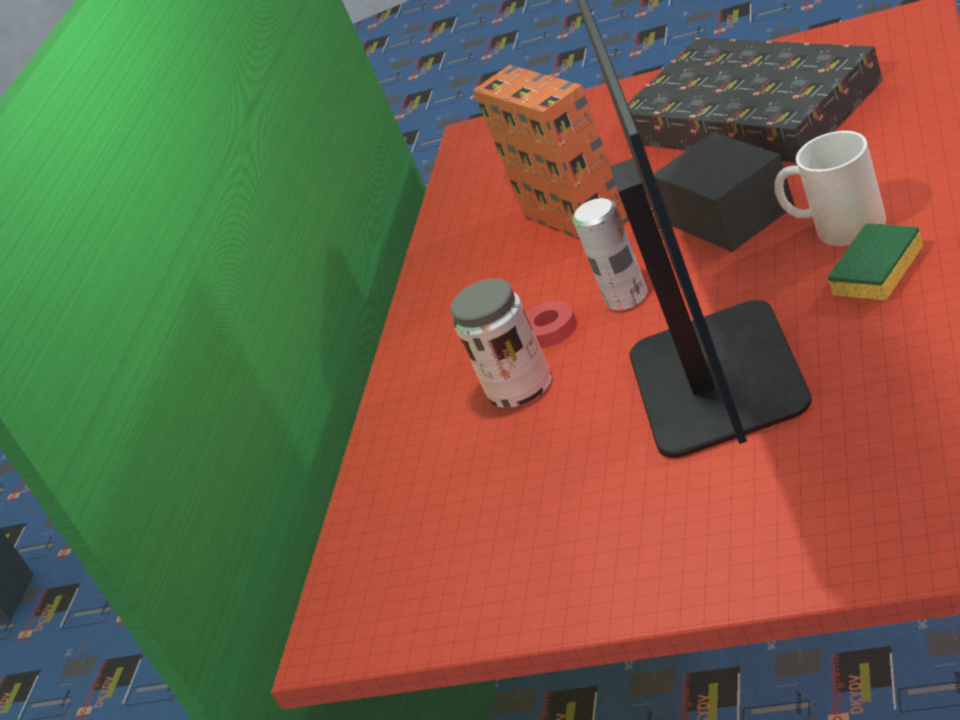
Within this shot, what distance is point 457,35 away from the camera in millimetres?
4440

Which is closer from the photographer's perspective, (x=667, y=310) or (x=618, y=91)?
(x=618, y=91)

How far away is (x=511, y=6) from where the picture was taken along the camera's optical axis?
4.463 m

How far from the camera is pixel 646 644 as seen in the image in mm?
1488

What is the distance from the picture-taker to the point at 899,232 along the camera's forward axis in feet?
5.867

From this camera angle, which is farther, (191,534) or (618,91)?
(191,534)

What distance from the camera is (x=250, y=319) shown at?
1.900 metres

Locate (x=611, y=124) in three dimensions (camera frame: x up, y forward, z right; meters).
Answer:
(0.340, 2.294, 0.190)

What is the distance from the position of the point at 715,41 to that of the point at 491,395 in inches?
28.65

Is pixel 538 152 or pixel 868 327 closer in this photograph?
pixel 868 327

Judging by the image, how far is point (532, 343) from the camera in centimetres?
180.9

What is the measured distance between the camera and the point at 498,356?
5.867 ft

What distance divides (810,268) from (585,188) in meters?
0.321

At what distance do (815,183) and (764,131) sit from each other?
237 mm

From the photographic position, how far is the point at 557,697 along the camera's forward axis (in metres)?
2.363

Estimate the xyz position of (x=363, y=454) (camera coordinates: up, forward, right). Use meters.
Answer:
(-0.112, 1.875, -0.137)

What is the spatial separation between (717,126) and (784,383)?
20.54 inches
